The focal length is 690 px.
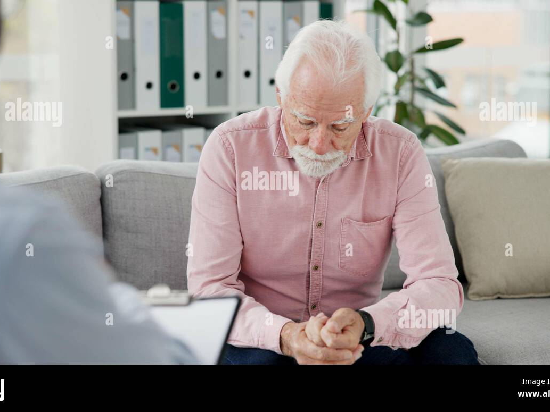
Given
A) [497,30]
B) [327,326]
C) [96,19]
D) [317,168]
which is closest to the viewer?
[327,326]

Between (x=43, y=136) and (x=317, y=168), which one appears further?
(x=43, y=136)

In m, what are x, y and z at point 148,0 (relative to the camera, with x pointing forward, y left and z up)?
(2.47, 0.45, 0.74)

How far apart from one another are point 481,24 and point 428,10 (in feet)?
0.98

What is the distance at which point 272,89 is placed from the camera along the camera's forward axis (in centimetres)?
281

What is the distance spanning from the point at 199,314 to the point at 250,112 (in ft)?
3.11

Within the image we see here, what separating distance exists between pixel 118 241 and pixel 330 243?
1.90ft

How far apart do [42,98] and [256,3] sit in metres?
0.93

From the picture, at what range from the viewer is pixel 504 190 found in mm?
1986

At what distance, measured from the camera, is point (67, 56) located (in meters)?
2.59

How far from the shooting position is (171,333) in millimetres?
615

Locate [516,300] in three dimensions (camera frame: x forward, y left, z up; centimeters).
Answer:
(193, -67, -26)

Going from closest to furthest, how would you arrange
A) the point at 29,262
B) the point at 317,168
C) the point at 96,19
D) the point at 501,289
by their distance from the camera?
the point at 29,262, the point at 317,168, the point at 501,289, the point at 96,19

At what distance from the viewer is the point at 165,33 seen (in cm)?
254

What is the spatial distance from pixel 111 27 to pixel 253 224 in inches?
49.6

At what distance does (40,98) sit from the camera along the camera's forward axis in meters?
2.74

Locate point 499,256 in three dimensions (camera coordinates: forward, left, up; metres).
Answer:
(1.92, -0.62, -0.14)

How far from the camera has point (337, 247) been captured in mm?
1508

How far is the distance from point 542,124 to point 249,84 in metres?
1.77

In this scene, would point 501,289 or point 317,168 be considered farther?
point 501,289

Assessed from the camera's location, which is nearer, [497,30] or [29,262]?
[29,262]

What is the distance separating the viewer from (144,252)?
1.76 m

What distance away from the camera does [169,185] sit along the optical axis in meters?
1.81
